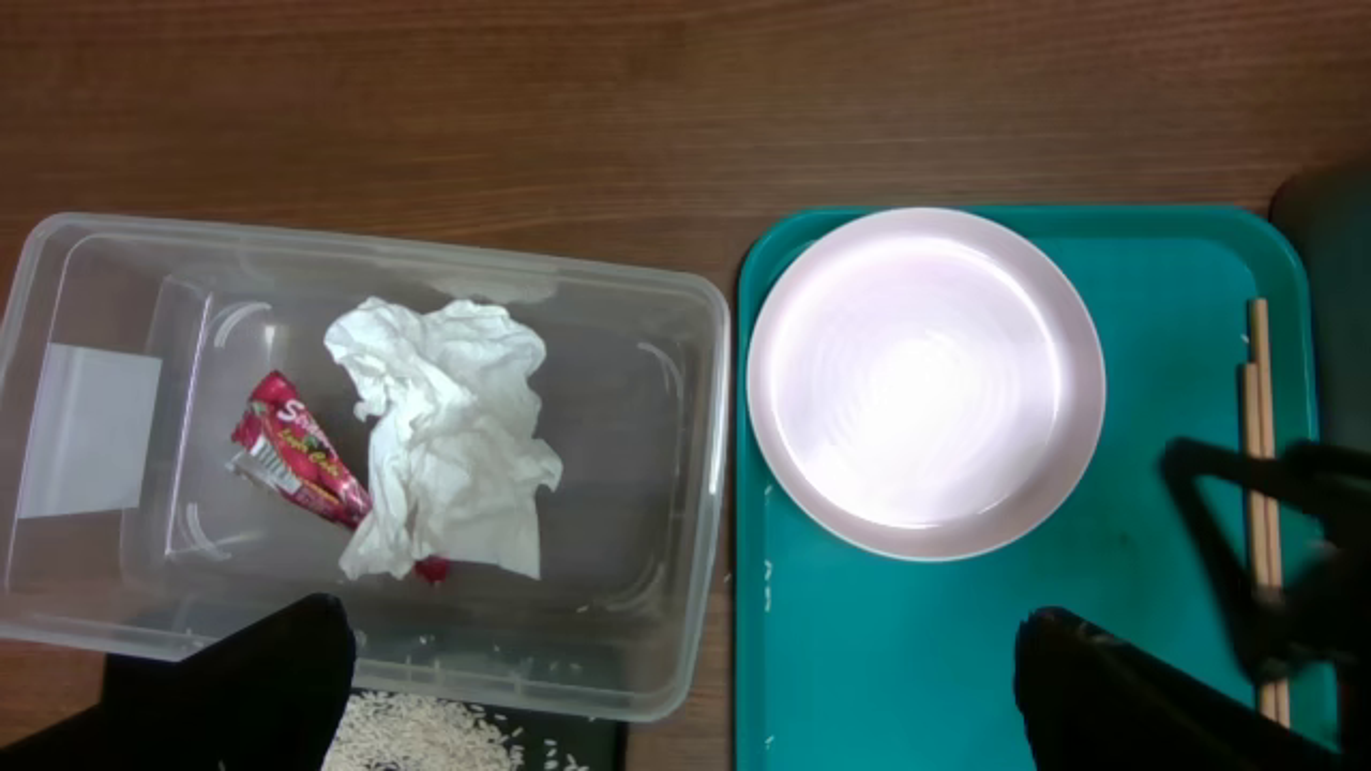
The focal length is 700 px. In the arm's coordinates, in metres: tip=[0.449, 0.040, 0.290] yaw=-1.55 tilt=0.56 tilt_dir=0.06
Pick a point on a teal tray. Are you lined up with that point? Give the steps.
Teal tray: at (879, 635)
Spot straight below the gripper: (697, 517)
Error right in the picture ≈ 0.098 m
Error up in the picture ≈ -0.070 m
Picture right, in the arm's axes = (cos(yaw), sin(yaw)) = (cos(-1.55), sin(-1.55)) = (0.021, -1.000)
Picture up, in the arm's axes = (-sin(yaw), cos(yaw)) = (1.000, 0.021)
Move = error right × picture right + error up × picture up = 0.098 × (0.021, -1.000) + (-0.070) × (1.000, 0.021) = (-0.068, -0.099) m
New position = tip + move = (0.449, 0.040) + (-0.068, -0.099) = (0.381, -0.059) m
Length of the move = √((-0.068)² + (-0.099)²) = 0.120 m
Lined up (within 0.02 m)? 0.120 ≥ 0.02, so no
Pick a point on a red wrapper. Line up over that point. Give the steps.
Red wrapper: at (288, 461)
Spot straight below the gripper: (697, 517)
Error right in the picture ≈ -0.209 m
Error up in the picture ≈ 0.020 m
Picture right, in the arm's axes = (cos(yaw), sin(yaw)) = (cos(-1.55), sin(-1.55)) = (0.021, -1.000)
Picture up, in the arm's axes = (-sin(yaw), cos(yaw)) = (1.000, 0.021)
Move = error right × picture right + error up × picture up = -0.209 × (0.021, -1.000) + 0.020 × (1.000, 0.021) = (0.016, 0.209) m
New position = tip + move = (0.449, 0.040) + (0.016, 0.209) = (0.465, 0.249) m
Length of the move = √(0.016² + 0.209²) = 0.210 m
Lined up before the move (within 0.02 m)? 0.210 ≥ 0.02, so no
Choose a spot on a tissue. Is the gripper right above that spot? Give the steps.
Tissue: at (440, 365)
Spot straight below the gripper: (697, 517)
Error right in the picture ≈ -0.130 m
Error up in the picture ≈ 0.069 m
Picture right, in the arm's axes = (cos(yaw), sin(yaw)) = (cos(-1.55), sin(-1.55)) = (0.021, -1.000)
Picture up, in the arm's axes = (-sin(yaw), cos(yaw)) = (1.000, 0.021)
Move = error right × picture right + error up × picture up = -0.130 × (0.021, -1.000) + 0.069 × (1.000, 0.021) = (0.066, 0.131) m
New position = tip + move = (0.449, 0.040) + (0.066, 0.131) = (0.515, 0.171) m
Length of the move = √(0.066² + 0.131²) = 0.147 m
Lined up (within 0.02 m)? 0.147 ≥ 0.02, so no
